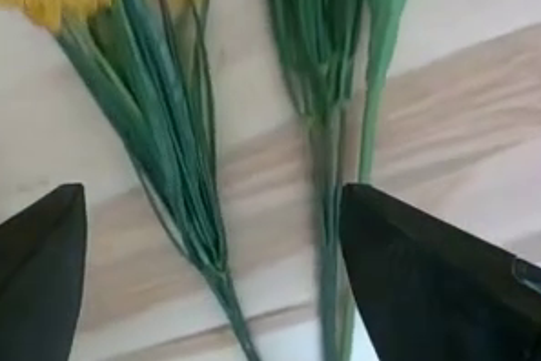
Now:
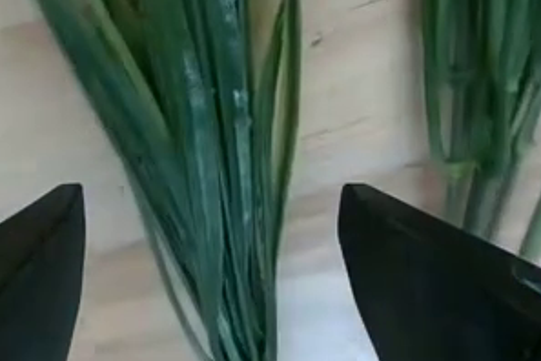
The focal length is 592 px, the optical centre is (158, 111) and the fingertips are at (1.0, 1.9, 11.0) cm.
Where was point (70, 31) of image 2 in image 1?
[86, 70]
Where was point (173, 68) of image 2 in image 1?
[140, 79]
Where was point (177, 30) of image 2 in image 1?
[139, 59]
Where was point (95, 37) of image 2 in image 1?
[99, 70]
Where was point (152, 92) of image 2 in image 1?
[130, 93]
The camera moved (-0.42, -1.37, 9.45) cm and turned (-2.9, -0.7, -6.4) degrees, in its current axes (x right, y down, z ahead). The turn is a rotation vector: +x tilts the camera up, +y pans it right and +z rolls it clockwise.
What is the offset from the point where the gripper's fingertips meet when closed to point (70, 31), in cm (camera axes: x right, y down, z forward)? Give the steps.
Match in image 1: (86, 70)
Lens distortion: small
Corrected for the turn = (86, 70) rotated by (2.9, 0.7, 6.4) degrees = (100, 32)
Disparity in x = 100 - 70 = 30 px
Pixels from centre = 100 - 158 = -58 px
Depth = (focal length * move right - pixels from centre * move ahead) / disparity = (592 * (-0.42) - (-58) * 9.45) / 30 = (-248.64 - (-548.1)) / 30 = 299.46 / 30 = 10.0 cm
Right of the camera = (x - centre x) * depth / focal length = (70 - 158) * 10.0 / 592 = -1.5 cm
Down from the camera = (y - centre y) * depth / focal length = (31 - 111) * 10.0 / 592 = -1.4 cm
From the fingertips = (right, down, depth) - fingertips = (-1.5, -1.4, 10.0) - (1.0, 1.9, 11.0) = (-2.5, -3.3, -1.0) cm
Between the fingers? no
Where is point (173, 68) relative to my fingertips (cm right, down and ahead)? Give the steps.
Match in image 1: (140, 79)
Lens distortion: small
Corrected for the turn = (140, 79) rotated by (2.9, 0.7, 6.4) degrees = (153, 48)
Disparity in x = 153 - 173 = -20 px
Pixels from centre = 153 - 158 = -5 px
Depth = (focal length * move right - pixels from centre * move ahead) / disparity = (592 * (-0.42) - (-5) * 9.45) / (-20) = (-248.64 - (-47.25)) / (-20) = -201.39 / (-20) = 10.1 cm
Right of the camera = (x - centre x) * depth / focal length = (173 - 158) * 10.1 / 592 = 0.3 cm
Down from the camera = (y - centre y) * depth / focal length = (68 - 111) * 10.1 / 592 = -0.7 cm
From the fingertips = (right, down, depth) - fingertips = (0.3, -0.7, 10.1) - (1.0, 1.9, 11.0) = (-0.7, -2.6, -0.9) cm
Between the fingers? no
